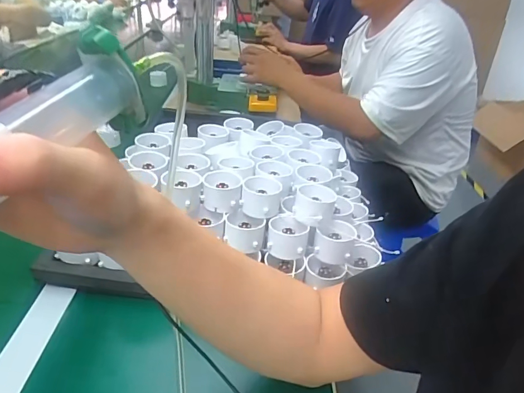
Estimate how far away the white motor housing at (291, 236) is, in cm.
51.0
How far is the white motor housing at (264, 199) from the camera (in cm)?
52.3
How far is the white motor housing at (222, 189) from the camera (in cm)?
52.5
